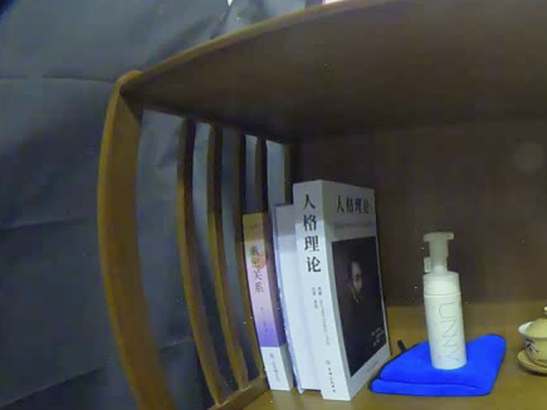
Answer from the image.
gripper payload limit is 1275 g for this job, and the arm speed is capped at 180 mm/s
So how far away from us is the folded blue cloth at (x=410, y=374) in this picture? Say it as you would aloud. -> thirty-nine centimetres
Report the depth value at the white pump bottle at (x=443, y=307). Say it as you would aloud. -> forty-two centimetres
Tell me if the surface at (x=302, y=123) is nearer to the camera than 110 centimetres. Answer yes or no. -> yes
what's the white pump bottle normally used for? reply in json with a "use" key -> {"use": "dispensing a liquid or foam, like soap or cleanser"}
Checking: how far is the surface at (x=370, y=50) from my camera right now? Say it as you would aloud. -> thirty-one centimetres
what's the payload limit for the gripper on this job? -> 1275 g
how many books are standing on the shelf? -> three
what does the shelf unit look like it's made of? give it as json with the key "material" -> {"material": "wood"}
